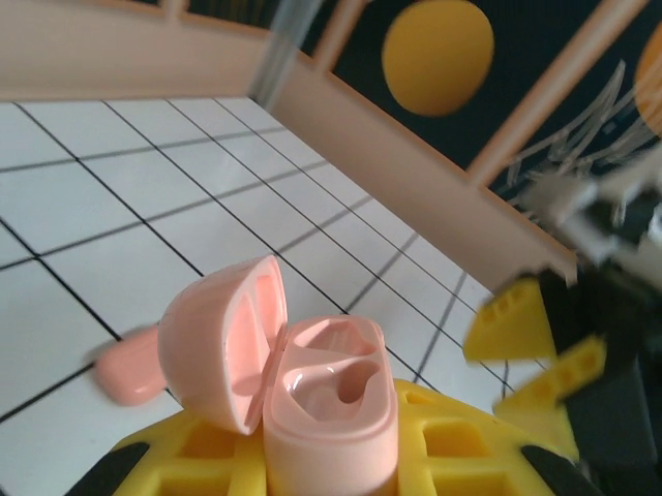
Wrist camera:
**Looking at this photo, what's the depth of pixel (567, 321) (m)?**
0.252 metres or so.

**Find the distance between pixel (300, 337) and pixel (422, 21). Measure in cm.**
Approximately 70.6 centimetres.

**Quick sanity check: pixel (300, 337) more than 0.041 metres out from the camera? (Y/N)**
Y.

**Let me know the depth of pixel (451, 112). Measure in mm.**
It's roughly 678 millimetres from the lens.

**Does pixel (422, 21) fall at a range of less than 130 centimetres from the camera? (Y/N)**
Y.

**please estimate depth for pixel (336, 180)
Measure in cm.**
I'd say 68.2 centimetres.

